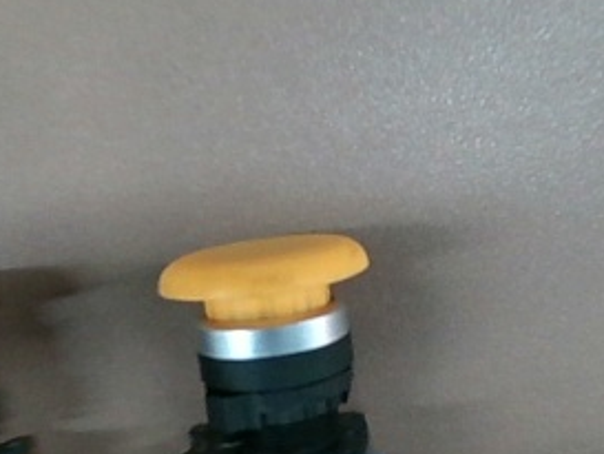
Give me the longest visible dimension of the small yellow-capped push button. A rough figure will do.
0.04 m.
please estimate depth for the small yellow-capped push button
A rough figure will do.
0.15 m.
